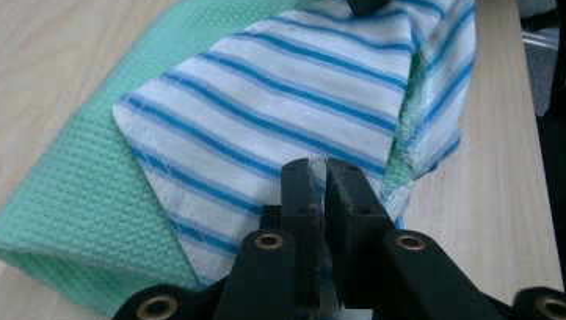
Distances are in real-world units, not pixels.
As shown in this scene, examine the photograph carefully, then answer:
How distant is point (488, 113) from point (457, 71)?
2.94 inches

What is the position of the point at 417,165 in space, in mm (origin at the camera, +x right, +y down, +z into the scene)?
(43, 2, 108)

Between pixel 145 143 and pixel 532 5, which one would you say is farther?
pixel 532 5

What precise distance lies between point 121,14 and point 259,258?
0.571 ft

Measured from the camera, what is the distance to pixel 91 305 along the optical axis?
0.115m

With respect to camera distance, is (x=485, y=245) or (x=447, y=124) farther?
(x=485, y=245)

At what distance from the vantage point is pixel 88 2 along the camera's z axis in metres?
0.187

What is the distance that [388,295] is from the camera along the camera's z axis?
0.066 metres

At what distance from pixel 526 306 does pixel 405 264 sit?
2.0 centimetres

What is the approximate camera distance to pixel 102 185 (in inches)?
3.80

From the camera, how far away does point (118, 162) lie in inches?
3.66

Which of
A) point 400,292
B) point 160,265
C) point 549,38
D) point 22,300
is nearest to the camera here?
point 400,292

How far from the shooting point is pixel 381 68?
10.9cm

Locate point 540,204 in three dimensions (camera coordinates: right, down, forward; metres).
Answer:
(0.117, 0.020, 0.151)

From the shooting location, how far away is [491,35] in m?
0.200

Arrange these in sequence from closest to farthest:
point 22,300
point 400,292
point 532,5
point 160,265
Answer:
point 400,292, point 160,265, point 22,300, point 532,5

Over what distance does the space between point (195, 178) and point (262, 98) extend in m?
0.031

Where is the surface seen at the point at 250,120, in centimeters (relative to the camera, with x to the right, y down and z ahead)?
(-1.0, -1.2, 10.1)

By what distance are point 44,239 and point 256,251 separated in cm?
7.6

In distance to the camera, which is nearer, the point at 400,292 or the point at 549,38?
the point at 400,292

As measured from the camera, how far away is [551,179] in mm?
263

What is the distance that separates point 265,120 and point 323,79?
0.023 metres

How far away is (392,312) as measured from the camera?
6.5 centimetres
